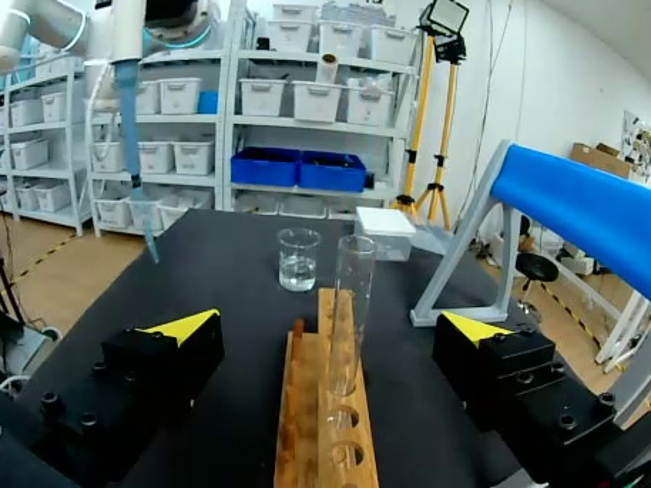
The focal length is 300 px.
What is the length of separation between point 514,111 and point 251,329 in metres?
2.877

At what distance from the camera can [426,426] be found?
10.01 inches

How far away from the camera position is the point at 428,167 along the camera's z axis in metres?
2.325

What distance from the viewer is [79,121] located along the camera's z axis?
1822 mm

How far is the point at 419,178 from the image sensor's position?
236.0 centimetres

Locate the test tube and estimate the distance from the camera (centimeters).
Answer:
(352, 306), 16.9 centimeters

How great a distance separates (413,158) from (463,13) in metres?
1.006

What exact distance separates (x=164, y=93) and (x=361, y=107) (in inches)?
49.57

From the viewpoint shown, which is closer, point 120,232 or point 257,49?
point 257,49

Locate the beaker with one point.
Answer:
(298, 259)

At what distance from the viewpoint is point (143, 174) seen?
1822mm

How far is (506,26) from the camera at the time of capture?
1772mm

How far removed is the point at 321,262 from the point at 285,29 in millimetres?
1687

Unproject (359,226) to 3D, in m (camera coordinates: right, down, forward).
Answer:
(0.069, -0.034, 0.607)

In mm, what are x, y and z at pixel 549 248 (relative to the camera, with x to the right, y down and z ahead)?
(2025, 99, 2186)

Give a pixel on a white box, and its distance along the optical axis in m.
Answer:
(385,232), 0.559 m

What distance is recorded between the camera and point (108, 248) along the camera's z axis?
187.3cm

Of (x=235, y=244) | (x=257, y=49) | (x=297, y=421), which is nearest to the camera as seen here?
(x=297, y=421)

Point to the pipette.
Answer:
[133, 6]

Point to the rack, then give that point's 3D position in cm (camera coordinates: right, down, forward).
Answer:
(325, 448), at (-0.1, 13.2, 15.9)

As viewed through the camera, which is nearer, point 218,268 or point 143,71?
point 218,268

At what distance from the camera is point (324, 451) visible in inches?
6.18
